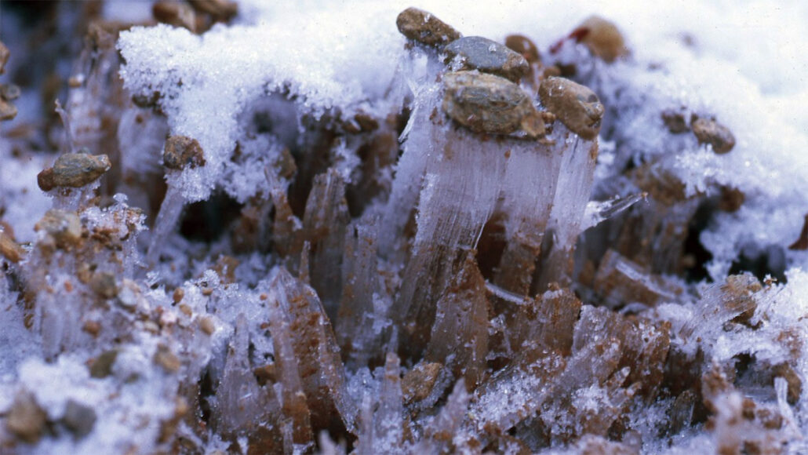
Estimate depth: the gray pebble @ x=487, y=57. Reply in plain English.
Around 0.184 m.

I need the length of the gray pebble @ x=487, y=57. Reply in plain English.
Estimated 0.016 m.

What's the distance to the brown pebble @ x=489, y=104 from the camera position? Reply in plain English.
Close to 0.172 m.

What's the length of the vector from the brown pebble @ x=489, y=104 to the gray pebble @ x=487, y=57? Reply in plain English.
That's roughly 0.016 m.

